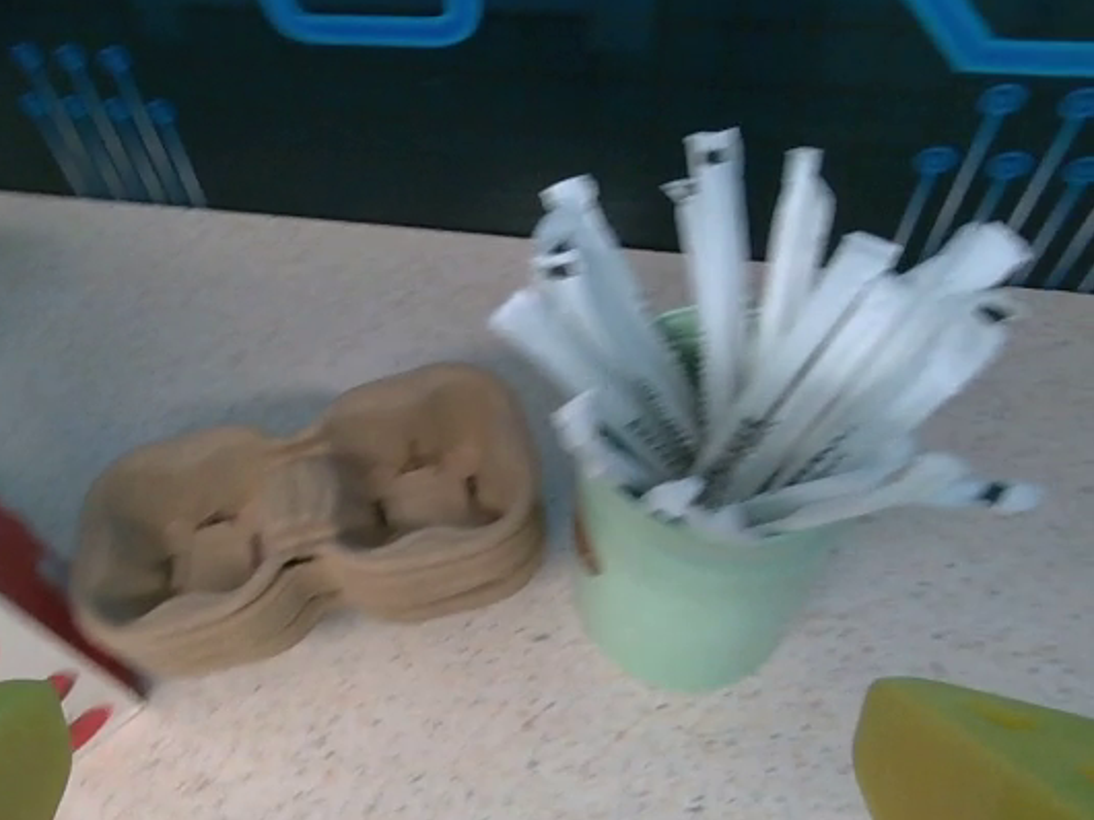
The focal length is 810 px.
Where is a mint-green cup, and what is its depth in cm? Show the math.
Pixel: (687, 608)
Edge pixels: (586, 574), (796, 615)
Span in the image = √((796 − 586)² + (615 − 574)²) = 214 px
True span ≈ 8.8 cm
Depth = focal length × true span ÷ span in the image = 810 × 8.8 ÷ 214 = 33.3 cm
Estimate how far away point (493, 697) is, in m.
0.393
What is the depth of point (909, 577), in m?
0.401
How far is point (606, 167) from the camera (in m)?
0.511
